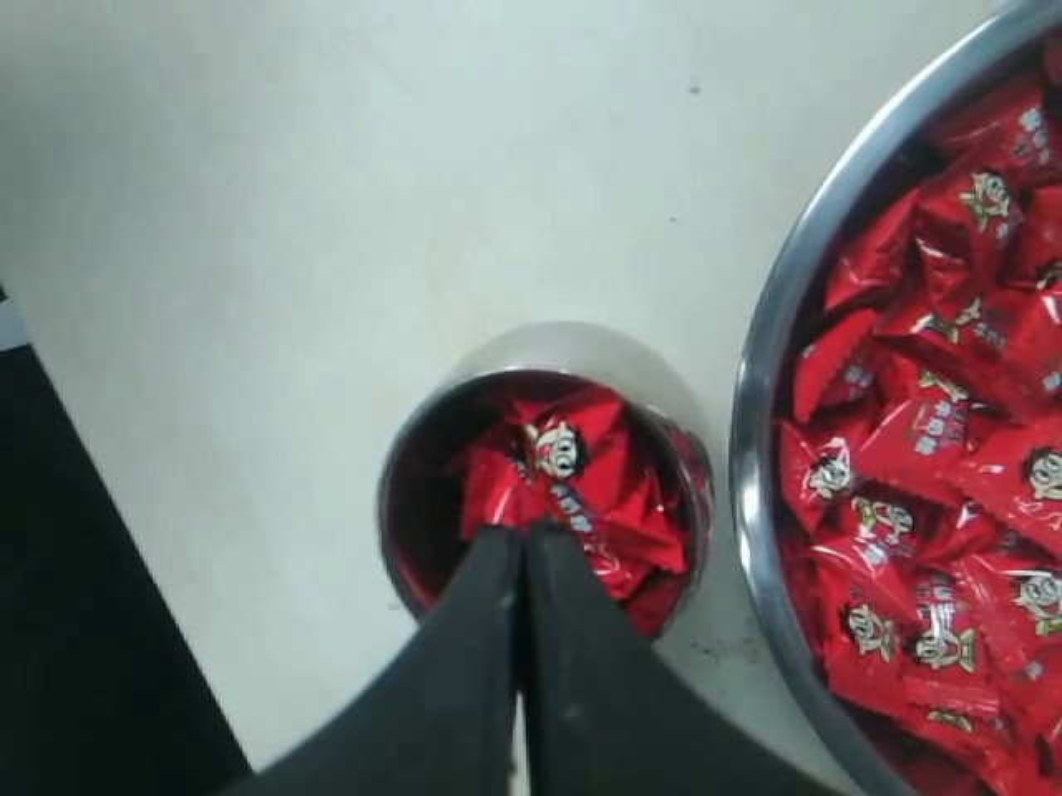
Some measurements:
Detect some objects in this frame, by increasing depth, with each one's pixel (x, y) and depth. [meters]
- red wrapped candy: [1052, 47]; 0.180 m
- large metal bowl: [881, 161]; 0.181 m
- red wrapped candy: [968, 214]; 0.182 m
- metal cup: [418, 508]; 0.182 m
- red wrapped candy: [1032, 360]; 0.188 m
- red wrapped candy: [835, 368]; 0.189 m
- red wrapped candy: [1009, 118]; 0.190 m
- red wrapped candy: [873, 264]; 0.195 m
- red wrapped candy: [1014, 475]; 0.198 m
- red wrapped candy: [1036, 259]; 0.198 m
- red wrapped candy: [1016, 604]; 0.200 m
- red wrapped candy: [863, 655]; 0.201 m
- red wrapped candy: [920, 435]; 0.204 m
- red wrapped candy: [949, 670]; 0.205 m
- red wrapped candy: [964, 529]; 0.206 m
- red wrapped candy: [817, 470]; 0.208 m
- red wrapped candy: [888, 523]; 0.209 m

